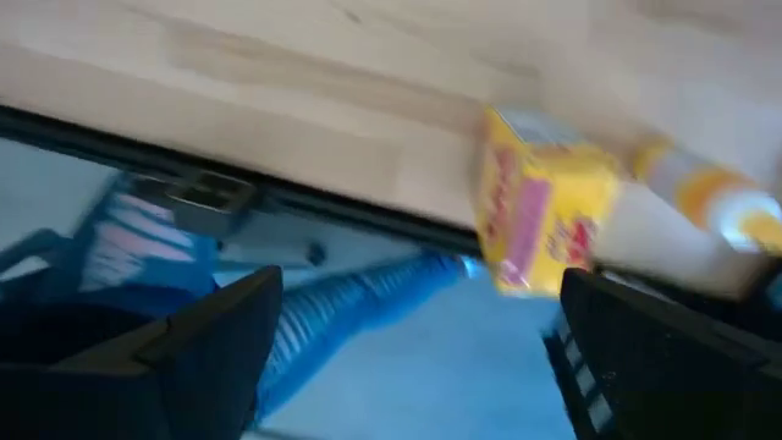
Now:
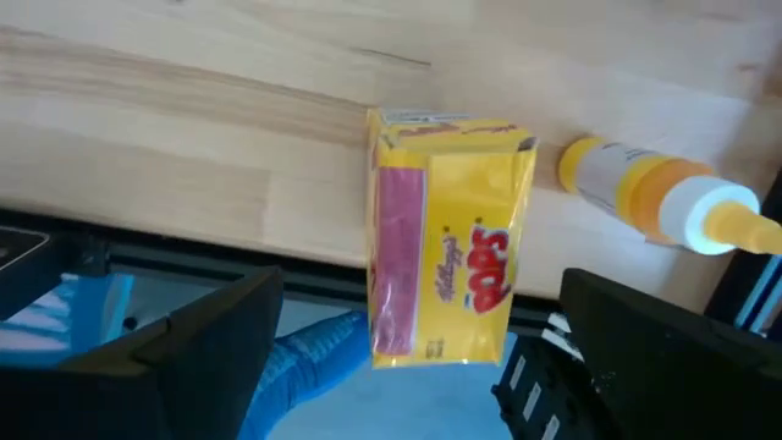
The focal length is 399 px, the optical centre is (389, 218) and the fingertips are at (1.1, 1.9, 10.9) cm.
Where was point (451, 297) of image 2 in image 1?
[554, 254]
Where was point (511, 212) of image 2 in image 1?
[598, 210]
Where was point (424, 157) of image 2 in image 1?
[551, 174]
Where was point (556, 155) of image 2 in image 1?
[632, 152]
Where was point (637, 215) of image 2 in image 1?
[687, 211]
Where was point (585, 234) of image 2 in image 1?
[649, 215]
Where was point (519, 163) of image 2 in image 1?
[608, 183]
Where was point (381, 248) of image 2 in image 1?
[512, 224]
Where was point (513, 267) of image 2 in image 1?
[593, 241]
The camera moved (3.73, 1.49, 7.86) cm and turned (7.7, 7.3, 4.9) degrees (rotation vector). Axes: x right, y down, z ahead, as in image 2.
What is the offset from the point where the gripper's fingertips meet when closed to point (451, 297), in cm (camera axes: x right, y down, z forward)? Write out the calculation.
Same point in image 1: (554, 254)
Lens distortion: small
Without the rotation = (554, 254) rotated by (-7.7, -7.3, -4.9) degrees = (504, 294)
Shift in x = 504 − 451 = 53 px
Pixels from centre = 504 − 389 = 115 px
Depth = (focal length × move right − pixels from centre × move ahead) ÷ shift = (399 × 3.73 − 115 × 7.86) ÷ 53 = (1488.27 − 903.9) ÷ 53 = 584.37 ÷ 53 = 11.0 cm
Right of the camera = (x − centre x) × depth ÷ focal length = (451 − 389) × 11.0 ÷ 399 = 1.7 cm
Down from the camera = (y − centre y) × depth ÷ focal length = (297 − 218) × 11.0 ÷ 399 = 2.2 cm
Offset = (right, down, depth) − fingertips = (1.7, 2.2, 11.0) − (1.1, 1.9, 10.9) = (0.6, 0.3, 0.1) cm
Would closing now pinch that exact spot? yes
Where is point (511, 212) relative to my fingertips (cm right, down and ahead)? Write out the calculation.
Same point in image 1: (598, 210)
Lens distortion: small
Without the rotation = (598, 210) rotated by (-7.7, -7.3, -4.9) degrees = (538, 248)
Shift in y = 248 − 212 = 36 px
Pixels from centre = 248 − 218 = 30 px
Depth = (focal length × move down − pixels from centre × move ahead) ÷ shift = (399 × 1.49 − 30 × 7.86) ÷ 36 = (594.51 − 235.8) ÷ 36 = 358.71 ÷ 36 = 10.0 cm
Right of the camera = (x − centre x) × depth ÷ focal length = (511 − 389) × 10.0 ÷ 399 = 3.1 cm
Down from the camera = (y − centre y) × depth ÷ focal length = (212 − 218) × 10.0 ÷ 399 = -0.2 cm
Offset = (right, down, depth) − fingertips = (3.1, -0.2, 10.0) − (1.1, 1.9, 10.9) = (2.0, -2.1, -0.9) cm
Would closing now pinch that exact spot? no
